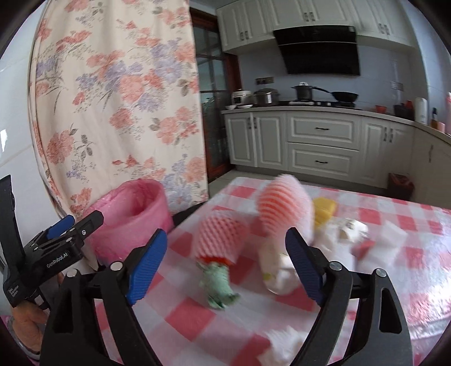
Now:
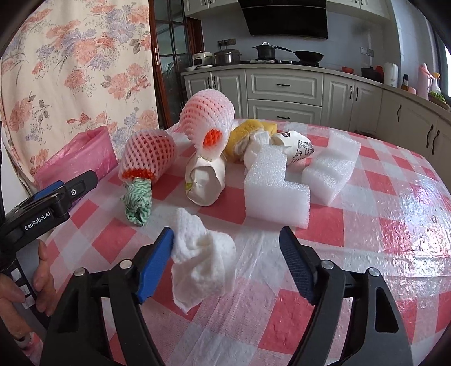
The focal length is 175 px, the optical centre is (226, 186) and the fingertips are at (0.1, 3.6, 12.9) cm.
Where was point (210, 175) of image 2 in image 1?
[291, 273]
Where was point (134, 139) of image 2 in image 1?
[209, 223]
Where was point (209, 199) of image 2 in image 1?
[286, 290]
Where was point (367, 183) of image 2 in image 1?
[405, 262]
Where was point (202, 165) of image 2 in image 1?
[286, 267]
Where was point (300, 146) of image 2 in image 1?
[361, 237]
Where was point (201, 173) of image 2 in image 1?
[284, 272]
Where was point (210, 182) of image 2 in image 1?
[290, 277]
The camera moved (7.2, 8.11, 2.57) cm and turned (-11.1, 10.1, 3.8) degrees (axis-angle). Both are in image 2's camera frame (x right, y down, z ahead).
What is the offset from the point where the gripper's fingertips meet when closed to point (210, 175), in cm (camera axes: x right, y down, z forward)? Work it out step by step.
In image 1: (291, 273)
Lens distortion: too large to triangulate
Depth ≈ 19.8 cm
Right of the camera = (x - centre x) · depth / focal length = (210 - 226) · 19.8 / 175 = -1.8 cm
Down from the camera = (y - centre y) · depth / focal length = (175 - 186) · 19.8 / 175 = -1.2 cm
From the fingertips = (right, down, depth) - fingertips = (-1.8, -1.2, 19.8) - (0.1, 3.6, 12.9) = (-1.9, -4.8, 6.9) cm
If I closed now, would that point be between the fingertips? no
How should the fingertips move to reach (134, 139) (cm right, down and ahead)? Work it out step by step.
In image 1: (209, 223)
Lens distortion: too large to triangulate
Depth ≈ 23.7 cm
Right of the camera ≈ -14.2 cm
Down from the camera ≈ -7.2 cm
From the fingertips = (right, down, depth) - fingertips = (-14.2, -7.2, 23.7) - (0.1, 3.6, 12.9) = (-14.3, -10.8, 10.8) cm
If I closed now, would that point be between the fingertips? no
